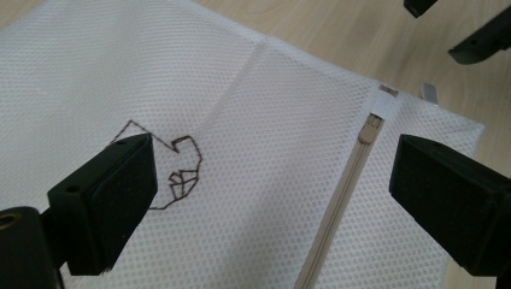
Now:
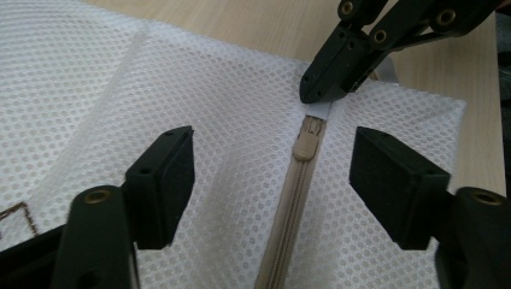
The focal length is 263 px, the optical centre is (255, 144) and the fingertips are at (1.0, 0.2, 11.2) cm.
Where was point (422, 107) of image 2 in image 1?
[453, 124]
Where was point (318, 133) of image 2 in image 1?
[377, 127]
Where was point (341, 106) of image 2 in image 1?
[395, 111]
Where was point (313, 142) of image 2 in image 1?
[373, 132]
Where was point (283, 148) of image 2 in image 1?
[350, 139]
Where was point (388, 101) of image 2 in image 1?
[429, 115]
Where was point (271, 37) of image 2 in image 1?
[347, 59]
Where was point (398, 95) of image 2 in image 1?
[437, 112]
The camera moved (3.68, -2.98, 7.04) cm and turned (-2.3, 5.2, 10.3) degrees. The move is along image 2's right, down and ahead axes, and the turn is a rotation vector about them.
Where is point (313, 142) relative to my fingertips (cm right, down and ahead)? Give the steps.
Same point in image 1: (373, 132)
Lens distortion: small
Corrected for the turn = (373, 132) rotated by (2.3, -5.2, -10.3) degrees = (341, 104)
Disparity in y = 104 − 142 = -38 px
Pixels from centre = 104 − 144 = -40 px
Depth = (focal length × move down − pixels from centre × move ahead) ÷ disparity = (263 × (-2.98) − (-40) × 7.04) ÷ (-38) = (-783.74 − (-281.6)) ÷ (-38) = -502.14 ÷ (-38) = 13.2 cm
Right of the camera = (x − centre x) × depth ÷ focal length = (313 − 255) × 13.2 ÷ 263 = 2.9 cm
Down from the camera = (y − centre y) × depth ÷ focal length = (142 − 144) × 13.2 ÷ 263 = -0.1 cm
From the fingertips = (right, down, depth) − fingertips = (2.9, -0.1, 13.2) − (1.0, 0.2, 11.2) = (1.9, -0.3, 2.0) cm
Between the fingers? no
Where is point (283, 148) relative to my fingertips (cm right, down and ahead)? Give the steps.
Same point in image 1: (350, 139)
Lens distortion: small
Corrected for the turn = (350, 139) rotated by (2.3, -5.2, -10.3) degrees = (321, 114)
Disparity in x = 321 − 283 = 38 px
Pixels from centre = 321 − 255 = 66 px
Depth = (focal length × move right − pixels from centre × move ahead) ÷ disparity = (263 × 3.68 − 66 × 7.04) ÷ 38 = (967.84 − 464.64) ÷ 38 = 503.2 ÷ 38 = 13.2 cm
Right of the camera = (x − centre x) × depth ÷ focal length = (283 − 255) × 13.2 ÷ 263 = 1.4 cm
Down from the camera = (y − centre y) × depth ÷ focal length = (148 − 144) × 13.2 ÷ 263 = 0.2 cm
From the fingertips = (right, down, depth) − fingertips = (1.4, 0.2, 13.2) − (1.0, 0.2, 11.2) = (0.4, 0.0, 2.0) cm
Between the fingers? no
